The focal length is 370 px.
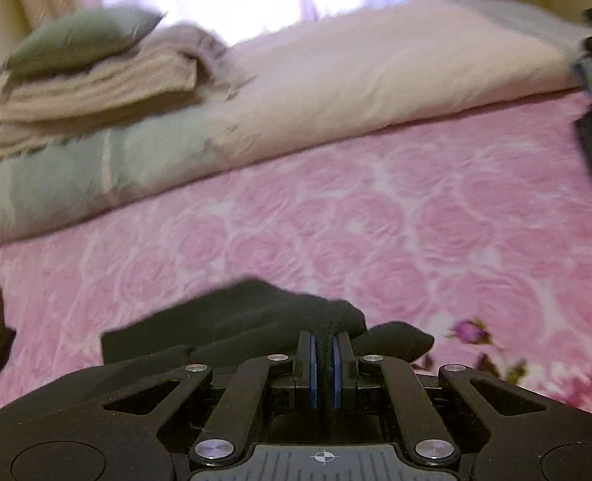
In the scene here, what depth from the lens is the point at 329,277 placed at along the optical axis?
20.24 inches

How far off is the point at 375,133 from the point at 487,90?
0.896 ft

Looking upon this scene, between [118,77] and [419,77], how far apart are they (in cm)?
65.9

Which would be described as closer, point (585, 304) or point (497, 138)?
point (585, 304)

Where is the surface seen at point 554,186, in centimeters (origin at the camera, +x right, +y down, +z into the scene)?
(43.7, -9.6, 52.2)

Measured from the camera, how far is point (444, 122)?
2.302ft

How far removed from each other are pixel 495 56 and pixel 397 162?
36.4 cm

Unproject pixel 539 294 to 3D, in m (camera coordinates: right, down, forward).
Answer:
(0.319, 0.071, 0.413)

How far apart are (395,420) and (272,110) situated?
70.5 cm

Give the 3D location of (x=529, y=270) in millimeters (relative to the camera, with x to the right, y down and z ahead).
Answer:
(320, 41, 440)

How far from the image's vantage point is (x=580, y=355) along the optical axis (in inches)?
13.39

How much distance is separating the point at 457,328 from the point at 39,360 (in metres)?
0.690

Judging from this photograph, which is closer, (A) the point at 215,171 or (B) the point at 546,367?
(B) the point at 546,367

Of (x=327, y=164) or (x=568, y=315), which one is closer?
(x=568, y=315)

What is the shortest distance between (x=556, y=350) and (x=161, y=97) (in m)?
0.861

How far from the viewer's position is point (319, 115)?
0.699 m

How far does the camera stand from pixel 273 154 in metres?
0.734

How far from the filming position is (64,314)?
60.4cm

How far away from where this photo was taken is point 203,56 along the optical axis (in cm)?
75.6

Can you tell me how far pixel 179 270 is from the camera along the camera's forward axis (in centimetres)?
59.4

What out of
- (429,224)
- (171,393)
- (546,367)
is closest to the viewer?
(171,393)

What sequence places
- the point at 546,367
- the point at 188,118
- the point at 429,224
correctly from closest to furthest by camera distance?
the point at 546,367, the point at 429,224, the point at 188,118

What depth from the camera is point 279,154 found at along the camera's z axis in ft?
2.418
